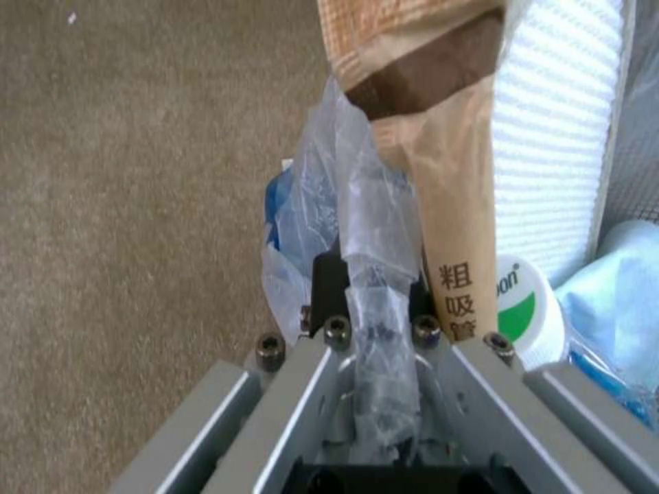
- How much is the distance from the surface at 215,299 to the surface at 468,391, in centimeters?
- about 33.8 cm
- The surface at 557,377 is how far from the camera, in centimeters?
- about 7.6 cm
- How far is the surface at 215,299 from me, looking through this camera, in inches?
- about 14.8 in
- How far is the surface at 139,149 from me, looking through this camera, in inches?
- about 15.9 in
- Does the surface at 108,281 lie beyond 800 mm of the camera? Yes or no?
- no
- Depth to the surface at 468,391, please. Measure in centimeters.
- about 8.2 cm
